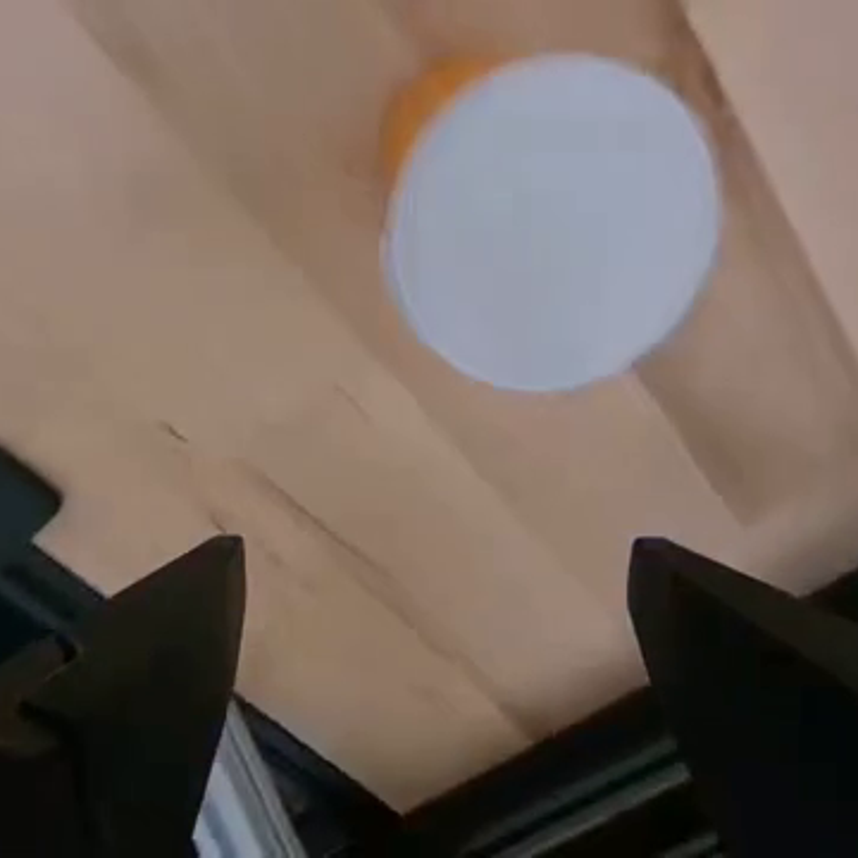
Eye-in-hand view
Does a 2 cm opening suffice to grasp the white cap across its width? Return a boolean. False
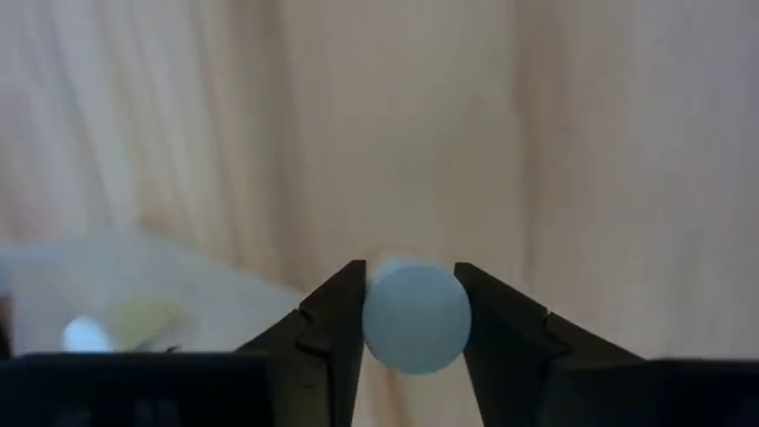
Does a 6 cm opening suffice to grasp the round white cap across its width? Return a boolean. True
